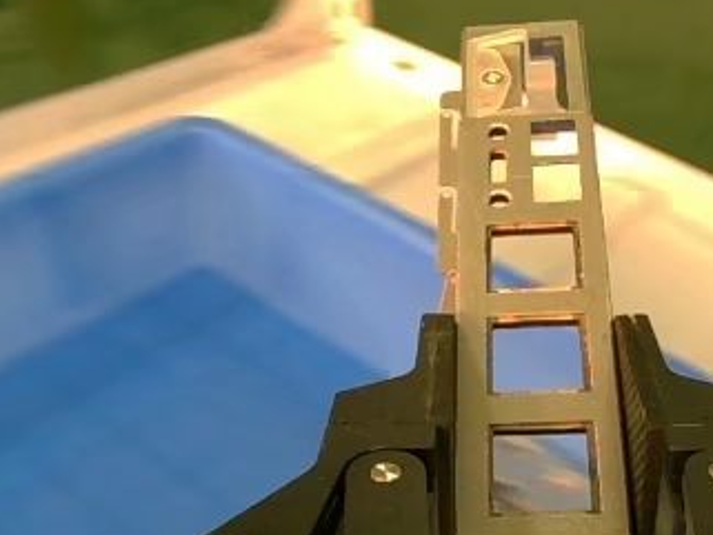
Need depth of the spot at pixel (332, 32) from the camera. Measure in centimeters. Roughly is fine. Estimated at 67 centimeters.
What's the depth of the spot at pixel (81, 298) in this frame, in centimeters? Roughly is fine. Close to 44 centimeters.
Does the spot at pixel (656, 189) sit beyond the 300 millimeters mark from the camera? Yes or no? Yes.
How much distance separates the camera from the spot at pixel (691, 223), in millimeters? About 535 millimeters.
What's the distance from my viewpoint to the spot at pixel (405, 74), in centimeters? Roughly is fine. Around 65 centimeters.
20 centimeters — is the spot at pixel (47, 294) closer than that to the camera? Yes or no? No.
